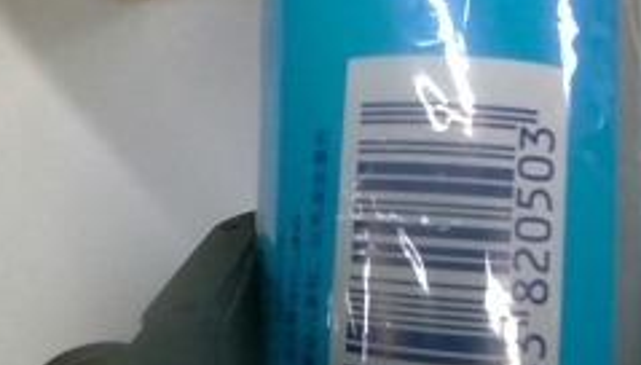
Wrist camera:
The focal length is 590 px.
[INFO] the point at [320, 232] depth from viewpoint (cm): 7.2
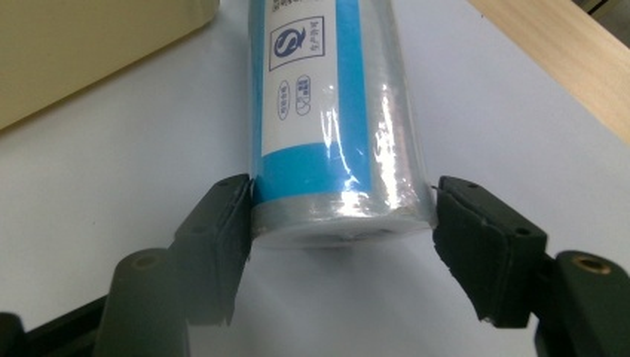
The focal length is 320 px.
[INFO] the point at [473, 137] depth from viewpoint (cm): 16.1
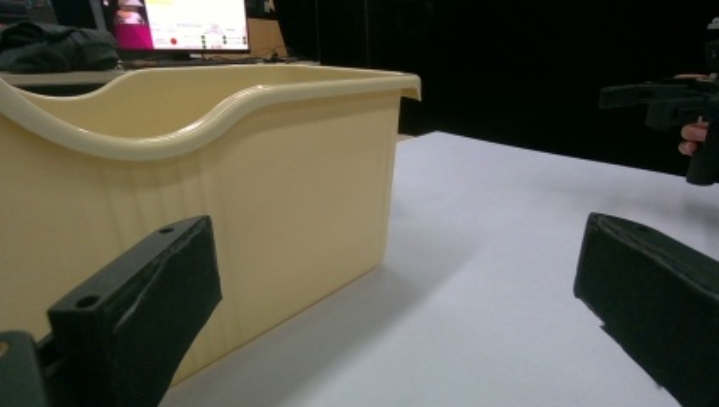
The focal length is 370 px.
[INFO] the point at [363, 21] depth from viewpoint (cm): 143.8
